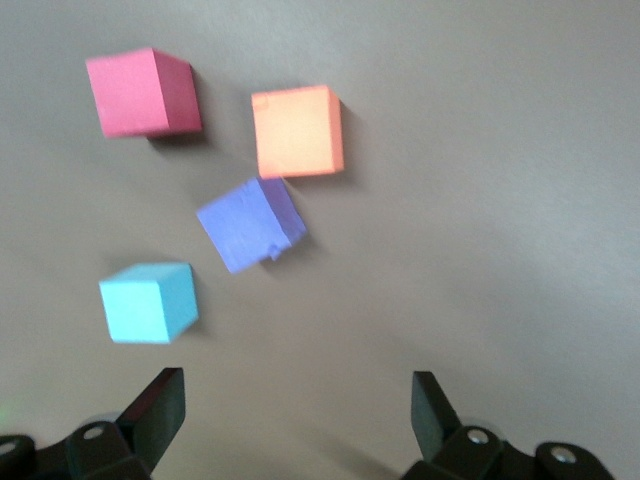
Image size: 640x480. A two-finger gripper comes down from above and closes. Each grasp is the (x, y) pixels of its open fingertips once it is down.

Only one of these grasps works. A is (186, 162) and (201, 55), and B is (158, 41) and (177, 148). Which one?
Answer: B

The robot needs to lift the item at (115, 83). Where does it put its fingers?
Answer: [[123, 139], [170, 49]]

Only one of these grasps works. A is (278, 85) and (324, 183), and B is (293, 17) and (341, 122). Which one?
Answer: A

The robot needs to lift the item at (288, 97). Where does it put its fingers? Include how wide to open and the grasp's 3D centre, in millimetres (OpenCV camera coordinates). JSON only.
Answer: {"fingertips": [[295, 80], [307, 187]], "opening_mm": 87, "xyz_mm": [-18, -91, 323]}

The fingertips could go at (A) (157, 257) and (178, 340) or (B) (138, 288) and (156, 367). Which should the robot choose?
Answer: A

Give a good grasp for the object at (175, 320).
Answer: [[147, 258], [179, 340]]

